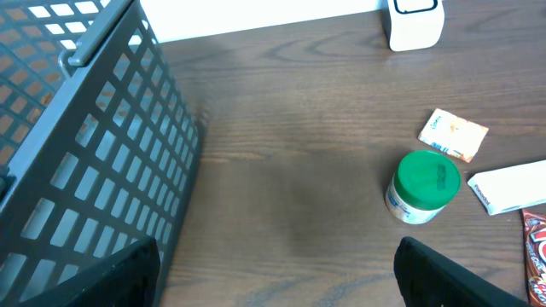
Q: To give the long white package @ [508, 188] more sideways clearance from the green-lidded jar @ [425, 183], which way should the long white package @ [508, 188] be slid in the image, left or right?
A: right
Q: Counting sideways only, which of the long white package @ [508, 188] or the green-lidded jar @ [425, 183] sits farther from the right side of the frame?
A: the green-lidded jar
